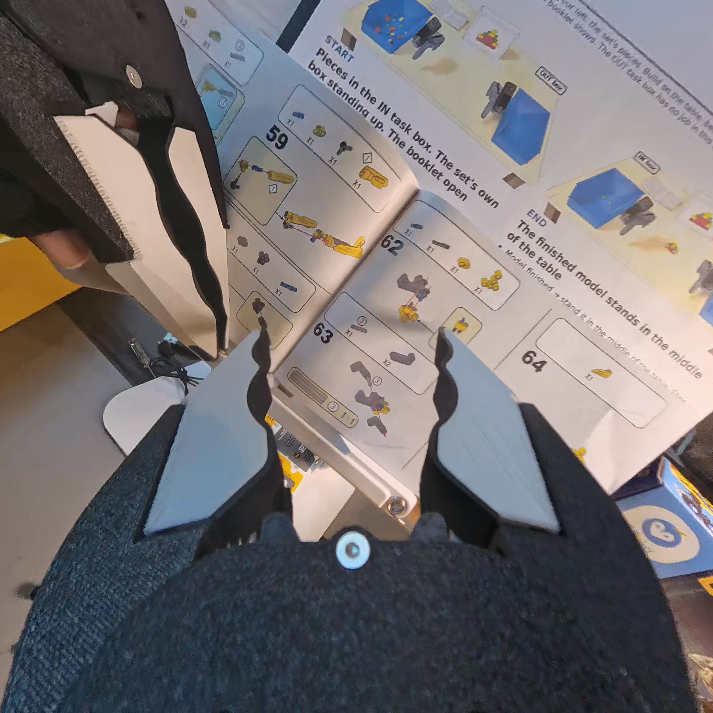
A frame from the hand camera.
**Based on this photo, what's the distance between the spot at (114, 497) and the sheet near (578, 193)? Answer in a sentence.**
From the spot at (114, 497) to the sheet near (578, 193) it is 20.9 centimeters.

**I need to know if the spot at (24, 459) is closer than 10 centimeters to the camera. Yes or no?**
no

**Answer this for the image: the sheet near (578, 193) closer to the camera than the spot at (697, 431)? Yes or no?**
yes

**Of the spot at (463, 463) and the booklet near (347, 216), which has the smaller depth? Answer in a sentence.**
Comparing how far the spot at (463, 463) and the booklet near (347, 216) are from the camera, the nearer is the spot at (463, 463).

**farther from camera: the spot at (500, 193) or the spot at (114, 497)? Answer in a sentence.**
Between the spot at (500, 193) and the spot at (114, 497), the more distant from the lens is the spot at (500, 193).

